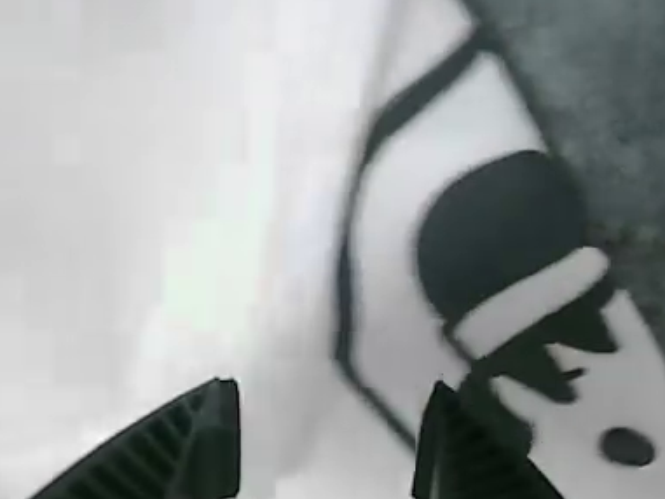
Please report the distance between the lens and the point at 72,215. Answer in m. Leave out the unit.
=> 0.137
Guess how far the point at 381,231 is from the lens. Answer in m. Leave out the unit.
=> 0.141
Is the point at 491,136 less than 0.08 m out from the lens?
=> No.
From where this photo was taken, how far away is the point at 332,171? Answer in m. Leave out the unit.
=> 0.137
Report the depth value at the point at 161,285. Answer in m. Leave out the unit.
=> 0.142
